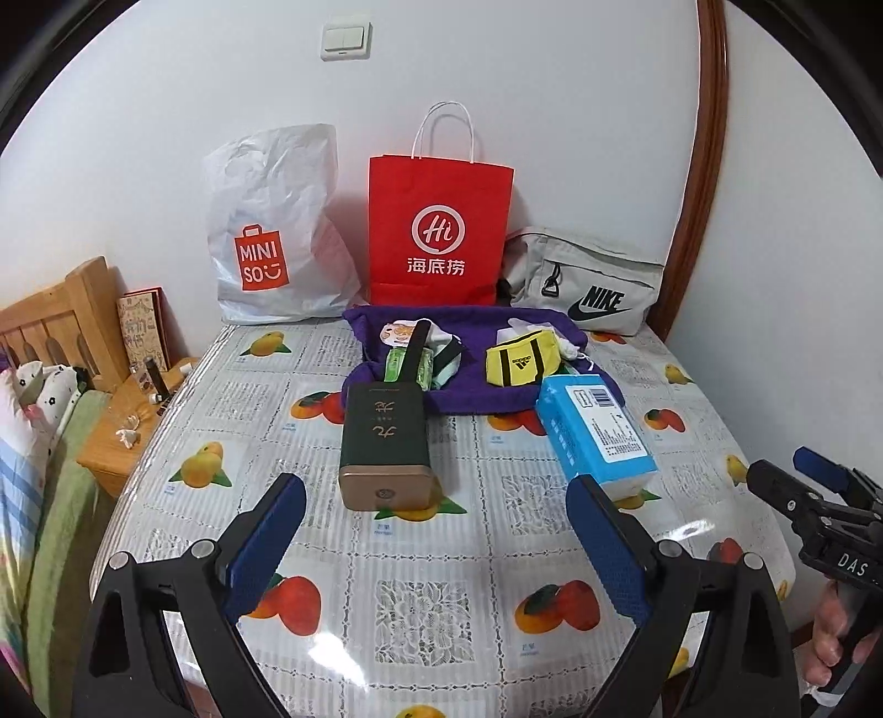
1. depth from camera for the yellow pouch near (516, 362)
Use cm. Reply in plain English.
The distance from the camera to the yellow pouch near (516, 362) is 45.3 centimeters.
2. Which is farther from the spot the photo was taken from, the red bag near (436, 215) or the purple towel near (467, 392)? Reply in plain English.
Of the two, the red bag near (436, 215) and the purple towel near (467, 392), the farther is the red bag.
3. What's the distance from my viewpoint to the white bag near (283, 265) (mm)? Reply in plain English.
From the lens, the white bag near (283, 265) is about 443 millimeters away.
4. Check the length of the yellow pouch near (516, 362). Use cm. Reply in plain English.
The span of the yellow pouch near (516, 362) along its longest direction is 10.3 centimeters.
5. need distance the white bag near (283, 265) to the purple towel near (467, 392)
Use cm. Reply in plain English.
The white bag near (283, 265) and the purple towel near (467, 392) are 32.4 centimeters apart.
